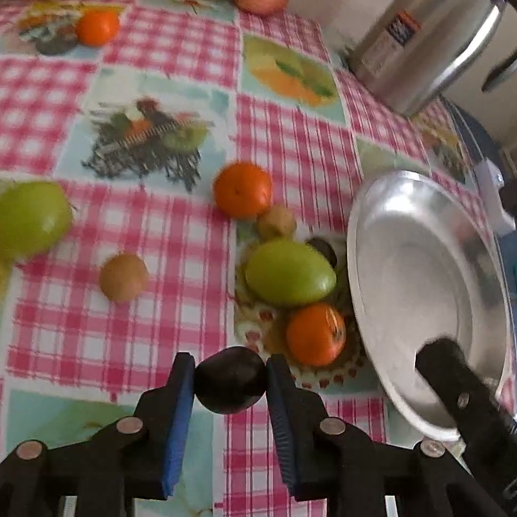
- To carry the brown fruit near 125,275 over to the green mango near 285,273, should the arm head toward the left side of the frame?
= no
- If some code reports x(the brown fruit near 125,275) > x(the dark fruit near 230,381) for this photo, which way across the image, right or left, does its x-axis run?
= left
- If the lens is focused on the dark fruit near 230,381, should I tell the photographer to turn the focus farther or nearer to sharpen the green mango?
= farther
- If a background remover erased everything farther away than the nearer of the brown fruit near 125,275 and the dark fruit near 230,381, would the brown fruit near 125,275 be erased?
= yes
